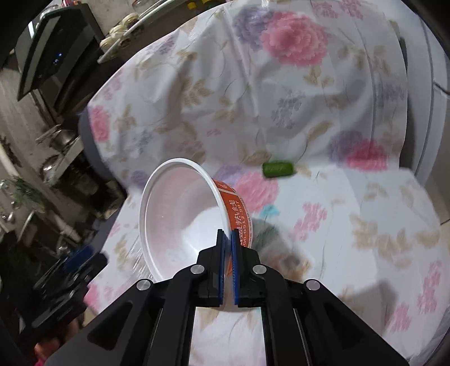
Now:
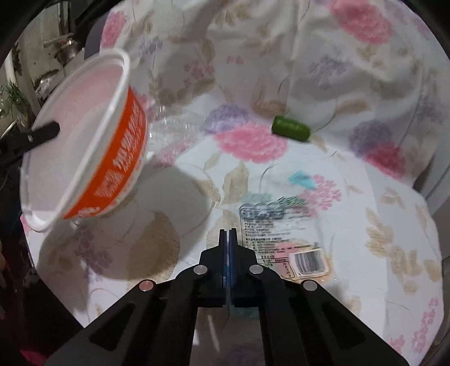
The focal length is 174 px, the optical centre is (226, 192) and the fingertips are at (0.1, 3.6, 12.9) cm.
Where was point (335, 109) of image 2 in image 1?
[306, 138]
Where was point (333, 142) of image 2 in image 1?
[315, 161]
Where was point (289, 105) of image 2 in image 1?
[269, 150]
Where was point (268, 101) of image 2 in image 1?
[252, 154]
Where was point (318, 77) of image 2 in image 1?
[281, 121]
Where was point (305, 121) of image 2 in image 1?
[286, 157]
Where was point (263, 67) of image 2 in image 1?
[237, 130]
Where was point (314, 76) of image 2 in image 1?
[279, 122]
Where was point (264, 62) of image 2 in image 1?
[236, 126]
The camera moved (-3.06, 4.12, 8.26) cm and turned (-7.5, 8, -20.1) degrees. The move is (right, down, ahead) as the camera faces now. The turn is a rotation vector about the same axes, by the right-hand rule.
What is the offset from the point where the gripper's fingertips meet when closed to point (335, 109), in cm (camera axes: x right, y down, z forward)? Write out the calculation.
Match in image 1: (306, 138)
Lens distortion: too large to triangulate
Estimated depth ≈ 20.2 cm
Right of the camera ≈ 16.6 cm
Down from the camera ≈ -12.5 cm
From the fingertips = (right, down, depth) - fingertips = (16.6, -12.5, 20.2) - (0.1, 3.6, 12.9) = (16.5, -16.1, 7.3) cm
If I closed now, would that point be between the fingertips? no
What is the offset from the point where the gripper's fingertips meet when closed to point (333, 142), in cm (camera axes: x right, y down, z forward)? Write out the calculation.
Match in image 1: (315, 161)
Lens distortion: too large to triangulate
Estimated depth ≈ 23.6 cm
Right of the camera ≈ 17.6 cm
Down from the camera ≈ -8.2 cm
From the fingertips = (right, down, depth) - fingertips = (17.6, -8.2, 23.6) - (0.1, 3.6, 12.9) = (17.5, -11.8, 10.7) cm
If I closed now, would that point be between the fingertips? no
